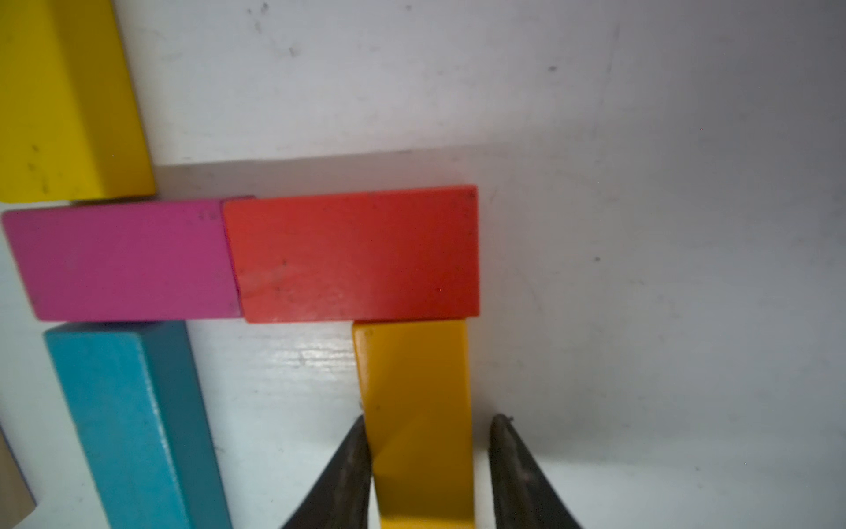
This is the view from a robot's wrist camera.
Please say if the red block at column 357, row 254 is on the left or right of the tool. Use a full sentence.
Answer:
The red block at column 357, row 254 is positioned to the gripper's left.
Gripper needs to face the magenta block at column 123, row 262. What's the shift across and up/down? Roughly is fine. Use a full sentence.
Answer:
To center the magenta block at column 123, row 262 on the tool axis, the gripper moves 82 millimetres to the left and 54 millimetres up.
For alignment with the amber block at column 411, row 366, how should the TCP move across and up or down in its own frame? Roughly is fine. Use a full sentence.
Answer:
The lateral and vertical move bringing the gripper in line with the amber block at column 411, row 366 is 8 millimetres to the left and 31 millimetres up.
by how far is the blue block at column 123, row 412 above or below the gripper axis in the wrist cam image
Roughly is fine. Use a full sentence.
Answer:
In the end effector's frame, the blue block at column 123, row 412's up/down displacement from the approach line is 11 millimetres up.
I want to know how far the red block at column 357, row 254 is from the camera. Roughly is fine. Use a full sentence.
Answer:
The camera sees the red block at column 357, row 254 at a depth of 72 millimetres.
How far to the side of the end effector does the blue block at column 123, row 412 lie? Roughly is fine. Use a full sentence.
Answer:
Measured left/right from the fingertips, the blue block at column 123, row 412 sits 95 millimetres to the left.
Compute the distance along the gripper's forward axis from the finger tips to the magenta block at column 123, row 262. Roughly is fine. Use a full sentence.
Answer:
Looking down the gripper's axis, the fingertips are behind the magenta block at column 123, row 262 by 6 millimetres.
The amber block at column 411, row 366 is how far from the camera? Roughly is fine. Use a full sentence.
Answer:
The depth of the amber block at column 411, row 366 is 77 millimetres.
